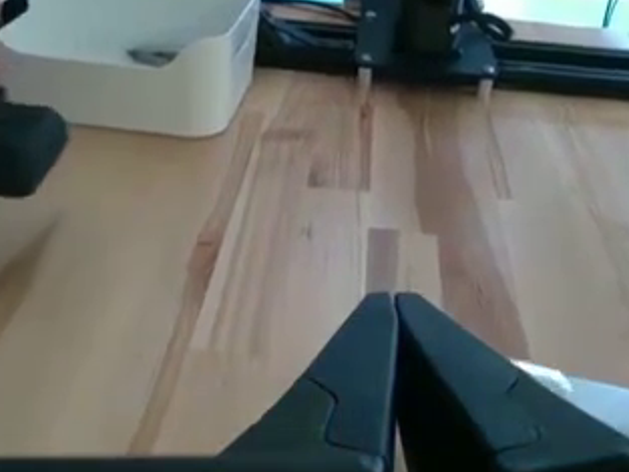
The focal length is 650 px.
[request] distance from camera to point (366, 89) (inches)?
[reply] Approx. 22.5in
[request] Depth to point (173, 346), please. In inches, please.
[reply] Approx. 13.2in
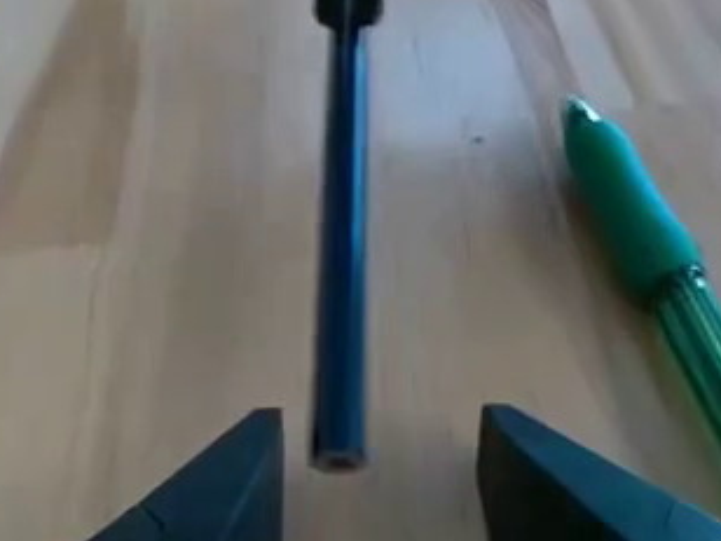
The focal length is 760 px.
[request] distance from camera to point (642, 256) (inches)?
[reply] Approx. 4.9in
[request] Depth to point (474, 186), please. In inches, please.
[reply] Approx. 5.7in
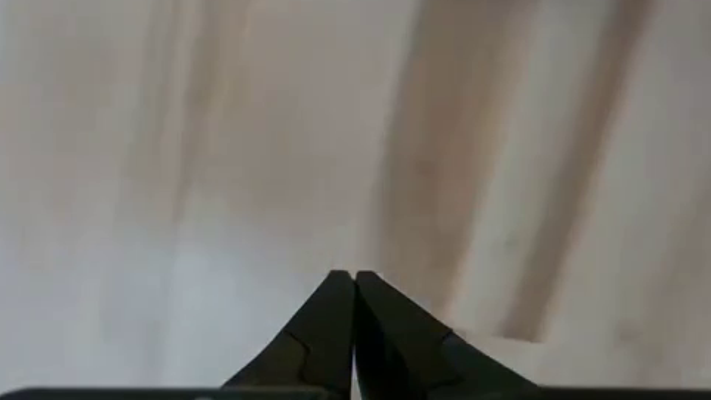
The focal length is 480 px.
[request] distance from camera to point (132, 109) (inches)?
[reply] Approx. 6.1in
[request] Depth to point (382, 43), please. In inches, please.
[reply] Approx. 6.6in
